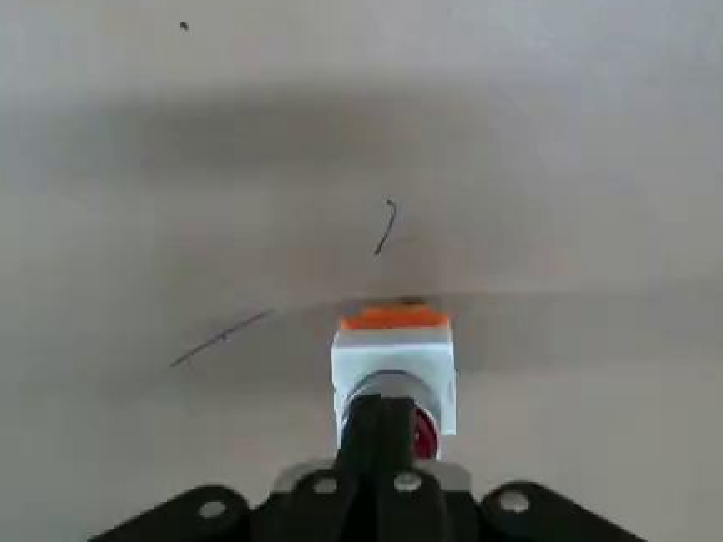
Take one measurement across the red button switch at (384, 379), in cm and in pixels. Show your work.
Physical size ≈ 3.6 cm
Edges: (333, 379), (455, 379)
Size in pixels = 455 − 333 = 122 px
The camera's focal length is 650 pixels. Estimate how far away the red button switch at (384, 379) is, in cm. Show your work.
Depth = focal length × physical size / size in pixels = 650 × 3.6 / 122 = 19.2 cm
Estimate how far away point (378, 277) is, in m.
0.236
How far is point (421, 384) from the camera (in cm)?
19.1
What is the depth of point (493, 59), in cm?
22.0
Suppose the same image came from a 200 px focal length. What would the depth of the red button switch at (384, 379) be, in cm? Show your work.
Depth = focal length × physical size / size in pixels = 200 × 3.6 / 122 = 5.9 cm
